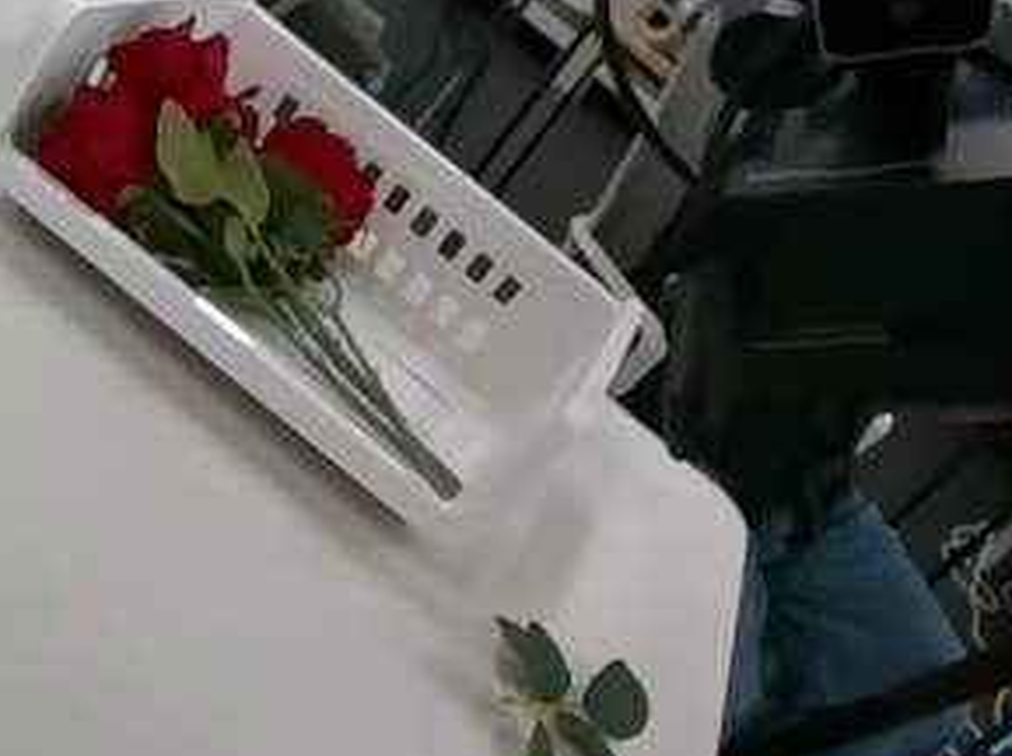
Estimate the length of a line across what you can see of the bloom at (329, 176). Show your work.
Actual size: about 8.2 cm
Endpoints: (285, 122), (362, 217)
Apparent size = sqrt((362 - 285)^2 + (217 - 122)^2) = 122 px
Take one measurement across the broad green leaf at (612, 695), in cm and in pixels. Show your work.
Actual size: about 3.7 cm
Endpoints: (596, 679), (643, 726)
Apparent size = sqrt((643 - 596)^2 + (726 - 679)^2) = 66 px
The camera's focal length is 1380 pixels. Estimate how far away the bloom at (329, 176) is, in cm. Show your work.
Depth = focal length * actual size / apparent size = 1380 * 8.2 / 122 = 92.8 cm
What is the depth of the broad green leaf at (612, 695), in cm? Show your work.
Depth = focal length * actual size / apparent size = 1380 * 3.7 / 66 = 77.4 cm
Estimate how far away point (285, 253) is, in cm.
84.9
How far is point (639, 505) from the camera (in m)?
1.003
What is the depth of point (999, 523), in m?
4.009
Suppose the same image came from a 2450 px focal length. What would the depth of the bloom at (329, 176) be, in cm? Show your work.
Depth = focal length * actual size / apparent size = 2450 * 8.2 / 122 = 164.7 cm
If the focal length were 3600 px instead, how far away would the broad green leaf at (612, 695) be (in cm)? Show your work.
Depth = focal length * actual size / apparent size = 3600 * 3.7 / 66 = 201.8 cm
